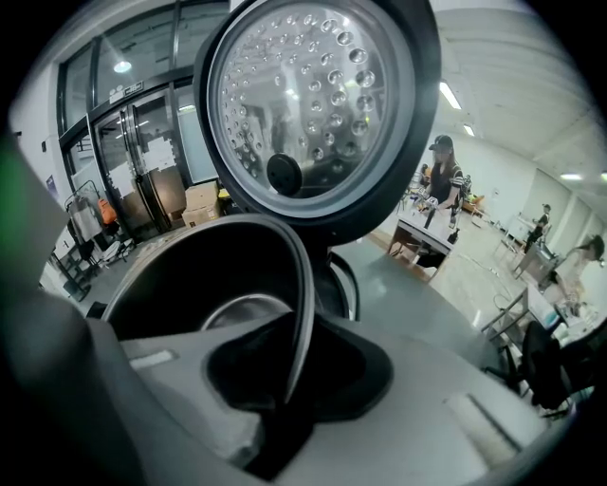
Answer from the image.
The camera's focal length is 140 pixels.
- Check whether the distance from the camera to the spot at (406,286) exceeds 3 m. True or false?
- False
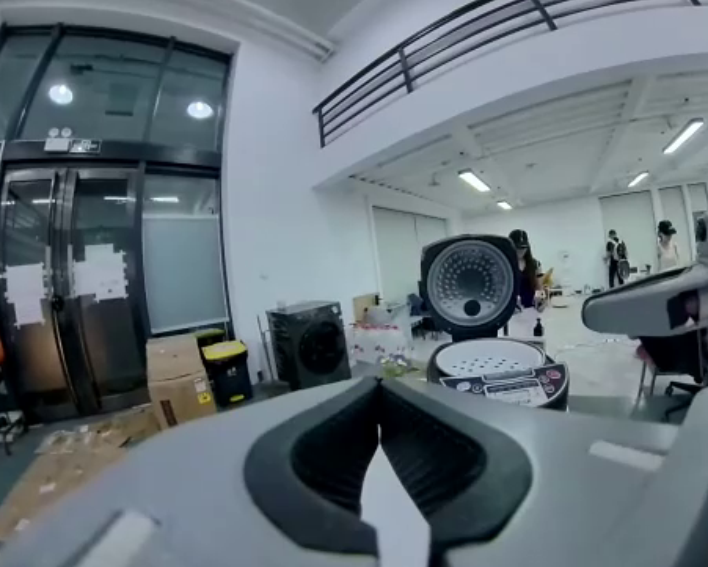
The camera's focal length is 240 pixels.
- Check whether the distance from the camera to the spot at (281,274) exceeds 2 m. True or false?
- True
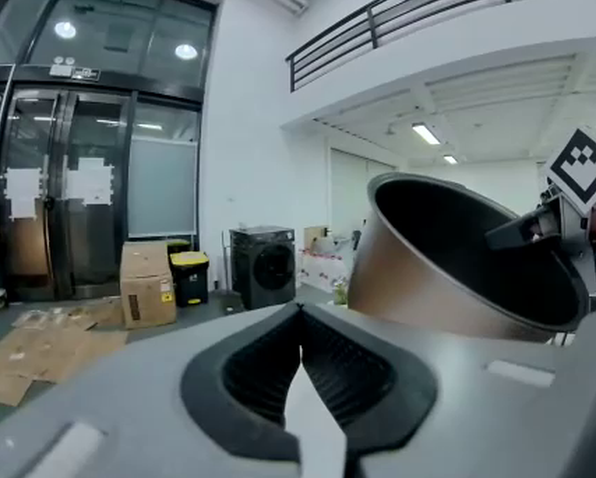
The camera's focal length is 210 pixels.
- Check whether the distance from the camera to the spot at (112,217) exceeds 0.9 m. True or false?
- True
